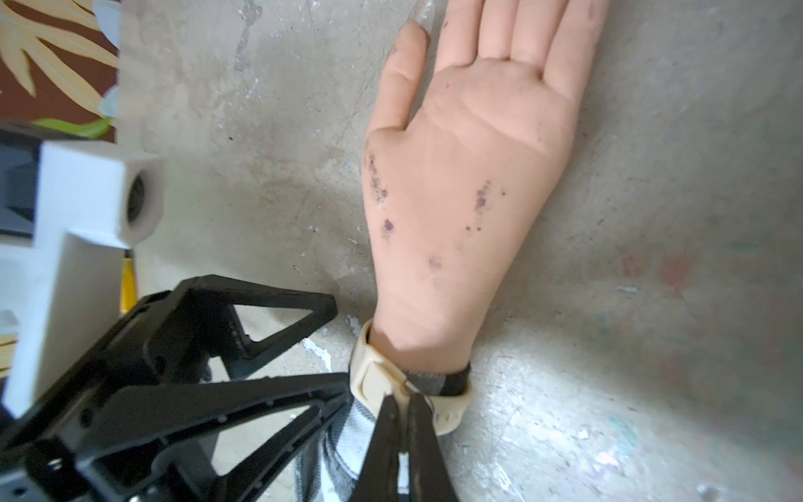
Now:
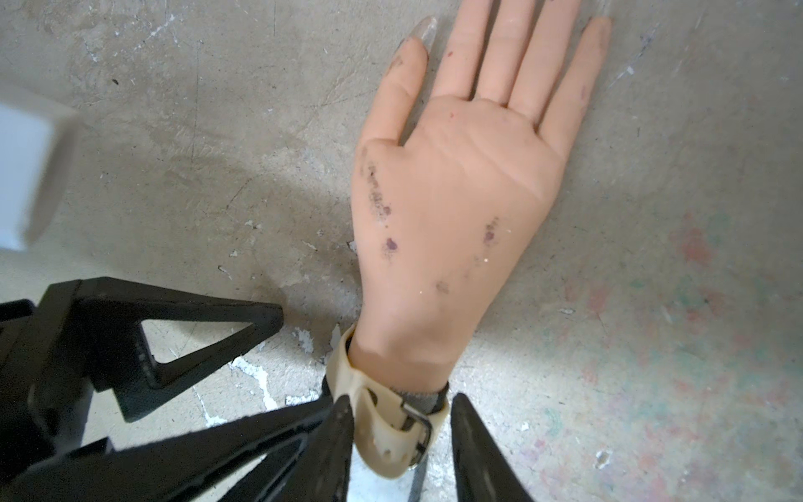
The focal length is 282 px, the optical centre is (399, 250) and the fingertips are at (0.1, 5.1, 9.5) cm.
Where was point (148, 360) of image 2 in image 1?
[239, 336]
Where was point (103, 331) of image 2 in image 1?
[207, 312]
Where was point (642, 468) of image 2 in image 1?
out of view
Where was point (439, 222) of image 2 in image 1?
[428, 195]
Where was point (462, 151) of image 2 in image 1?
[455, 119]
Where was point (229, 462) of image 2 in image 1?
[247, 408]
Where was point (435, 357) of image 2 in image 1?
[437, 336]
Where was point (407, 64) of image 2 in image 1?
[402, 49]
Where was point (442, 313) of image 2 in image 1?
[437, 289]
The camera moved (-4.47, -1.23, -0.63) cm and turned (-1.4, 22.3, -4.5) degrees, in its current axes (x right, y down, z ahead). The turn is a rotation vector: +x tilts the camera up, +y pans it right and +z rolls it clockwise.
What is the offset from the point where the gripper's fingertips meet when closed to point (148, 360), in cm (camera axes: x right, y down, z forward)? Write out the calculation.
Match in image 1: (239, 336)
Lens distortion: small
Corrected for the turn = (239, 336) rotated by (1.4, -22.3, 4.5) degrees = (32, 339)
Shift in x = 32 - 148 = -116 px
Pixels from centre = 32 - 399 = -367 px
Depth = (focal length * move right - pixels from centre * move ahead) / shift = (282 * (-4.47) - (-367) * (-0.63)) / (-116) = (-1260.54 - 231.21) / (-116) = -1491.75 / (-116) = 12.9 cm
Right of the camera: about -11.5 cm
Down from the camera: about 4.7 cm
Offset = (right, down, depth) - fingertips = (-11.5, 4.7, 12.9) - (0.1, 5.1, 9.5) = (-11.6, -0.4, 3.4) cm
Would closing now pinch that exact spot? no
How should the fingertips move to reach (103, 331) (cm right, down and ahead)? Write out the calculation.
Match in image 1: (207, 312)
Lens distortion: small
Corrected for the turn = (207, 312) rotated by (1.4, -22.3, 4.5) degrees = (-33, 305)
Shift in x = -33 - 103 = -136 px
Pixels from centre = -33 - 399 = -432 px
Depth = (focal length * move right - pixels from centre * move ahead) / shift = (282 * (-4.47) - (-432) * (-0.63)) / (-136) = (-1260.54 - 272.16) / (-136) = -1532.7 / (-136) = 11.3 cm
Right of the camera: about -11.9 cm
Down from the camera: about 3.0 cm
Offset = (right, down, depth) - fingertips = (-11.9, 3.0, 11.3) - (0.1, 5.1, 9.5) = (-12.0, -2.1, 1.8) cm
Would closing now pinch that exact spot? no
